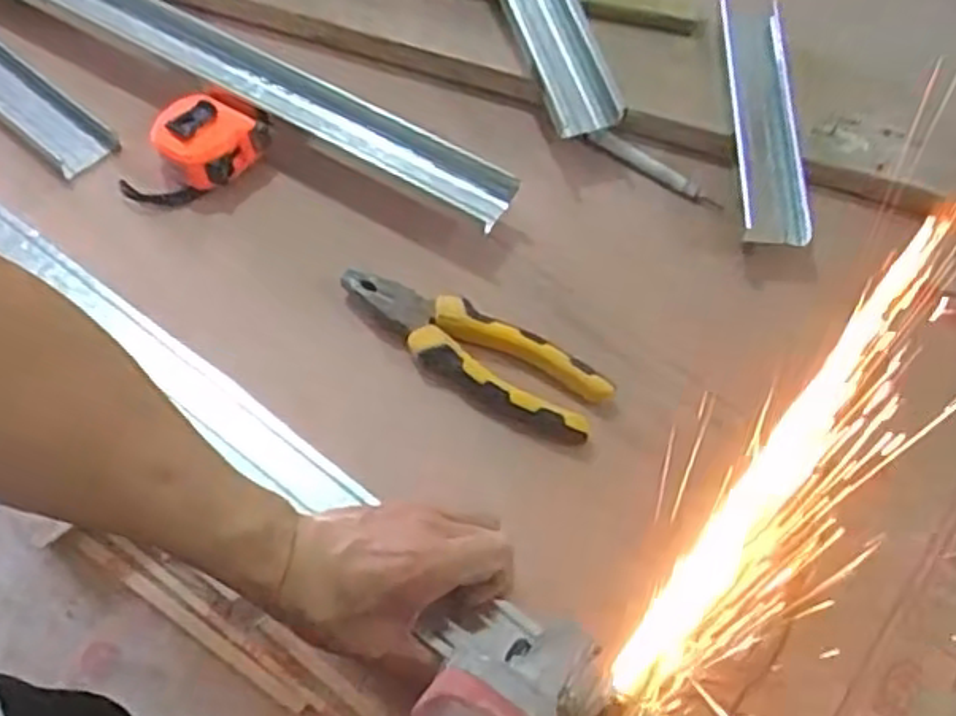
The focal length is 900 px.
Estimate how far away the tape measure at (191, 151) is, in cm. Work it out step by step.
Opposite edges: (230, 93), (165, 207)
True span across the line of sight: about 9.9 cm
Apparent span = sqrt((230 - 165)^2 + (207 - 93)^2) = 131 px
Distance from the camera = focal length * true span / apparent span = 900 * 9.9 / 131 = 68.0 cm
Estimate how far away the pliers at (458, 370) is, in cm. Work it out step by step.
Opposite edges: (346, 271), (606, 403)
True span across the line of sight: about 20.0 cm
Apparent span = sqrt((606 - 346)^2 + (403 - 271)^2) = 292 px
Distance from the camera = focal length * true span / apparent span = 900 * 20.0 / 292 = 61.6 cm
